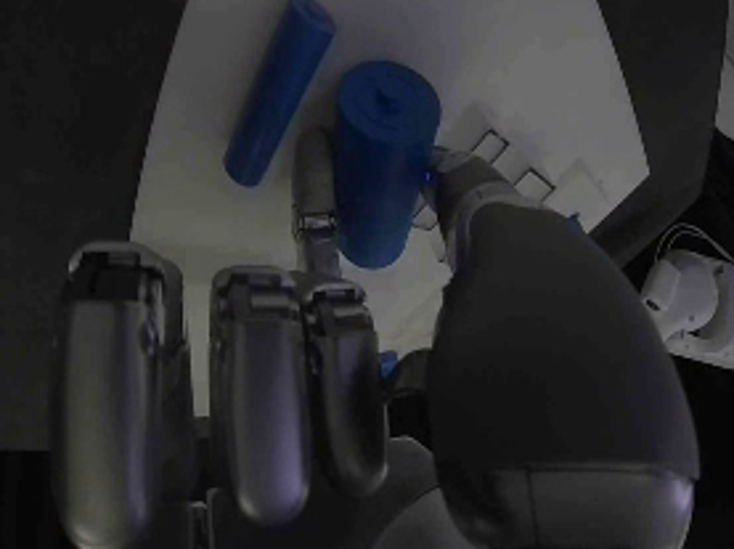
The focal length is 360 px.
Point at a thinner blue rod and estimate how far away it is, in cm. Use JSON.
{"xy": [279, 88], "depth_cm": 9.1}
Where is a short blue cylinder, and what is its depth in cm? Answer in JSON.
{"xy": [382, 155], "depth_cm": 10.3}
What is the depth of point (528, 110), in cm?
16.4
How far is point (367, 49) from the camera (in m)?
0.109
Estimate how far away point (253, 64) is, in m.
0.097
